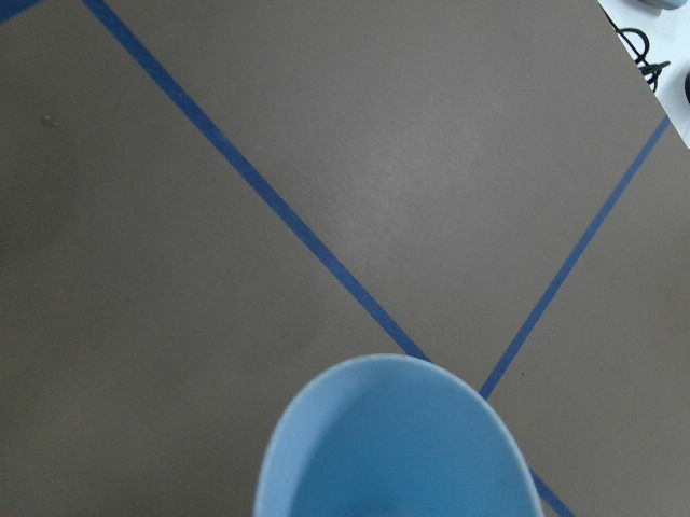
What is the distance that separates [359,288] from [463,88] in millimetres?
189

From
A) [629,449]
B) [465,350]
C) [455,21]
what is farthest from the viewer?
[629,449]

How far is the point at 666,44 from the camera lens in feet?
2.38

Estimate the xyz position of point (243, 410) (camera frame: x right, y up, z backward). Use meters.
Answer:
(-0.062, -0.094, -0.301)

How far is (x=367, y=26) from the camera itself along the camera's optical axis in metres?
0.37

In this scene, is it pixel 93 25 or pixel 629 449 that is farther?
pixel 629 449

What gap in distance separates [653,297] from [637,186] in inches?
4.35

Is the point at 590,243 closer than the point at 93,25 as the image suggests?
No

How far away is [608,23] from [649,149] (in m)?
0.13

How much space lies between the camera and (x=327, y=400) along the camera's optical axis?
6.62 inches

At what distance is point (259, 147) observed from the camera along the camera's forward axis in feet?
1.05

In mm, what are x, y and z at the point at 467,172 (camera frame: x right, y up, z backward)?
(97, 67, -396)

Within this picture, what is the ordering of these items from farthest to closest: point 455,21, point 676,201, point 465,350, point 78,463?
point 676,201 > point 455,21 > point 465,350 > point 78,463

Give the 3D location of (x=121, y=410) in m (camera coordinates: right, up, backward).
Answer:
(-0.123, -0.085, -0.272)

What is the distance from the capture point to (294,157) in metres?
0.33

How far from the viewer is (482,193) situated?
0.40 meters

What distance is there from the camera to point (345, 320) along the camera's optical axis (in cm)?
33.7

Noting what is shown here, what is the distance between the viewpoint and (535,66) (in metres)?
0.44

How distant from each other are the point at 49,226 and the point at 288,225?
0.14 meters

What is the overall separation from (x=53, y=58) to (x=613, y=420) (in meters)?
0.51

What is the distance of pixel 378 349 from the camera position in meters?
0.35

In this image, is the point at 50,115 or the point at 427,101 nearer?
the point at 50,115

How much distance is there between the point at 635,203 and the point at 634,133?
0.238 feet
